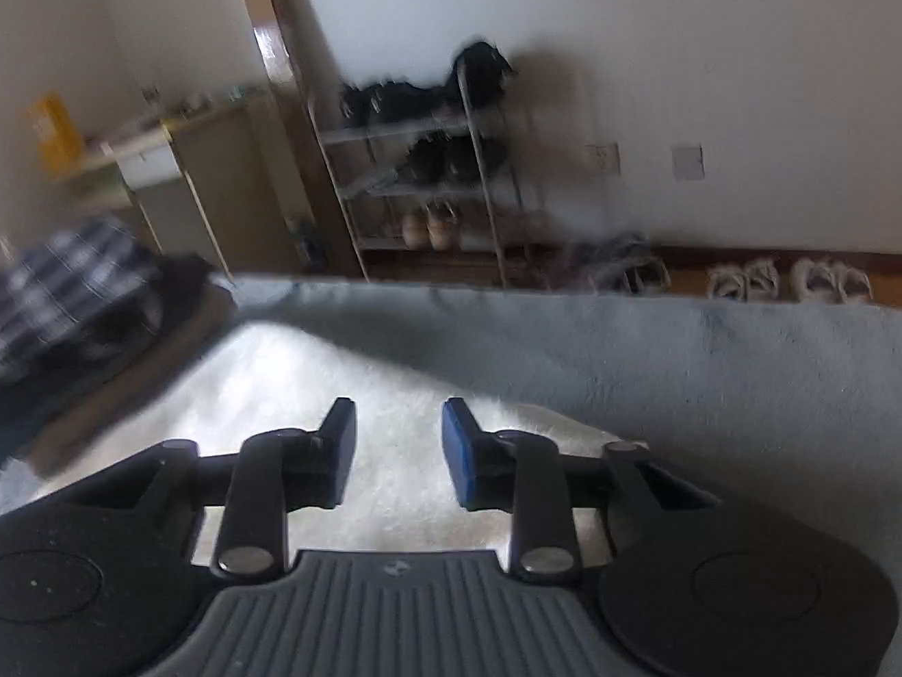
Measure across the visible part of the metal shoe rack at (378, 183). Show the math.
Physical size ~ 49.5 cm
Edges: (340, 207), (515, 170)
Size in pixels = sqrt((515 - 340)**2 + (207 - 170)**2) = 179 px
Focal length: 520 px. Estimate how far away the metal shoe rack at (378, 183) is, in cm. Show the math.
Distance = focal length * physical size / size in pixels = 520 * 49.5 / 179 = 143.8 cm
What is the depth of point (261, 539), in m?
0.06
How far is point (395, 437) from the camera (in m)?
0.20
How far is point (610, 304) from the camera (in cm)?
39.1
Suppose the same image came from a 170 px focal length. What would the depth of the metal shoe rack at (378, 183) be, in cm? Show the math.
Distance = focal length * physical size / size in pixels = 170 * 49.5 / 179 = 47.0 cm
